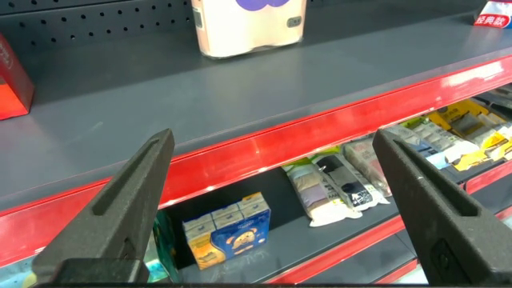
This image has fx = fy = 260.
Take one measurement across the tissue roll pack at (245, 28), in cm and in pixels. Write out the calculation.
True size ≈ 15.0 cm
Edges: (196, 28), (302, 28)
Size in the image = 302 - 196 = 106 px
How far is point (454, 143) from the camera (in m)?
0.727
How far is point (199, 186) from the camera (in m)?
0.251
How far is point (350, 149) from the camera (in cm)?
74.3
